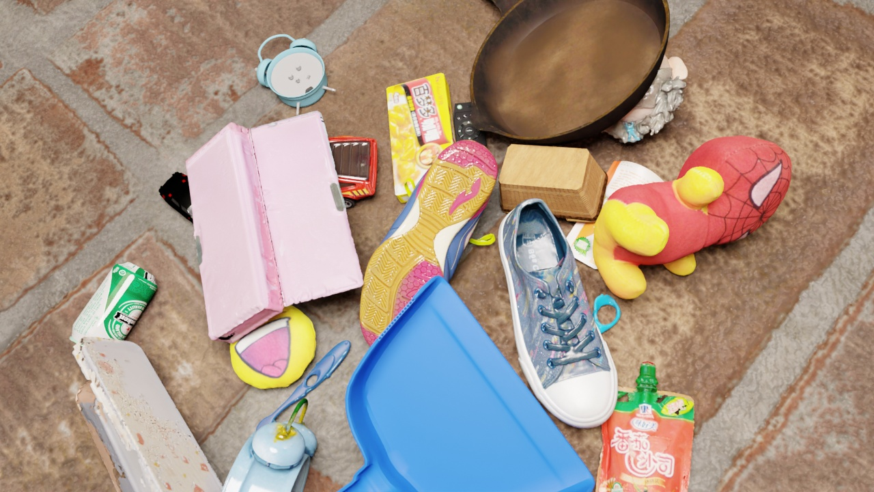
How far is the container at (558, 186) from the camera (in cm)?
67.9
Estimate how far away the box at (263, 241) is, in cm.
66.7
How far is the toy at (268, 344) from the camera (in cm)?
67.0
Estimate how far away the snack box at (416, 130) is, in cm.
74.6
